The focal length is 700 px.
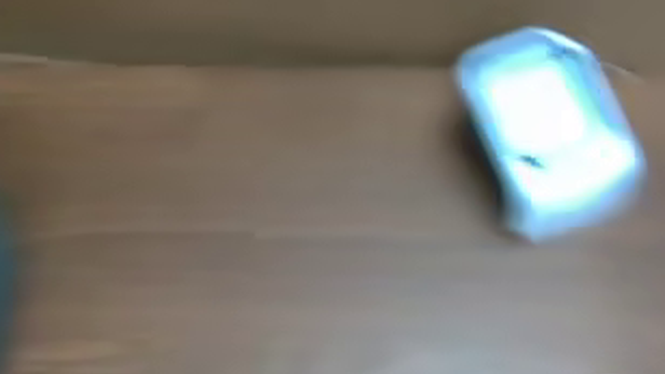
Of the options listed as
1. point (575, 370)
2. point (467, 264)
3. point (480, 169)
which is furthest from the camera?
point (480, 169)

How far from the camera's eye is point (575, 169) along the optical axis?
1.680 feet

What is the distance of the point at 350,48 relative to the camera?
616mm

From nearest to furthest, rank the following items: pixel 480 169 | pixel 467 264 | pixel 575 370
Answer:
pixel 575 370
pixel 467 264
pixel 480 169

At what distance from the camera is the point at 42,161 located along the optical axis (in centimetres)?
57.5

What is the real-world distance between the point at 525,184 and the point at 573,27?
16.4 centimetres

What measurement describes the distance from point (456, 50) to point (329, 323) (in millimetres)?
262

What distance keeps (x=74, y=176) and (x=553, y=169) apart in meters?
0.374

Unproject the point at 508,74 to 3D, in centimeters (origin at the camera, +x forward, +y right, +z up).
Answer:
(51.6, 12.4, 8.1)

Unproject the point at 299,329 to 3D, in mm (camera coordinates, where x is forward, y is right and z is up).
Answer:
(514, -26, -103)

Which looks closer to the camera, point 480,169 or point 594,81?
point 594,81

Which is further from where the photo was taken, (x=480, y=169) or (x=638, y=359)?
(x=480, y=169)

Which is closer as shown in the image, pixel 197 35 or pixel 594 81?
pixel 594 81

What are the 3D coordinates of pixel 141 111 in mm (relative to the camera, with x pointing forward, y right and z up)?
(602, -169, 67)

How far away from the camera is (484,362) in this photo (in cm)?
50.8

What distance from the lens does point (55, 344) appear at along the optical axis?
0.502m

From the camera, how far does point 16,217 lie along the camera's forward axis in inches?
21.66

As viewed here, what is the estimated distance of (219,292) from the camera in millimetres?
526

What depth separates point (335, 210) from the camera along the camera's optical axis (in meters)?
0.560

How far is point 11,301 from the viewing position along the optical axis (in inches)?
20.28

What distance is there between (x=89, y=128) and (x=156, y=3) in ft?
0.404

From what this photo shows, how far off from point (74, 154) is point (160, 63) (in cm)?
11.7

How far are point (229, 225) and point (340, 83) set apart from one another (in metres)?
0.165
